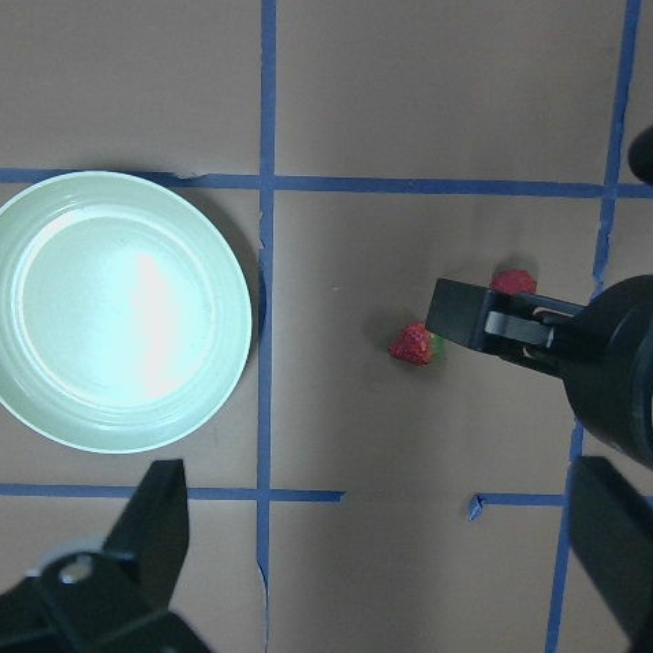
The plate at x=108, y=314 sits eighteen inches from the camera.
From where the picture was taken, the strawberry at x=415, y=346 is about seventeen inches away.
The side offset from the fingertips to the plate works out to seven inches left.
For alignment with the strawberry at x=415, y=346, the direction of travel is right.
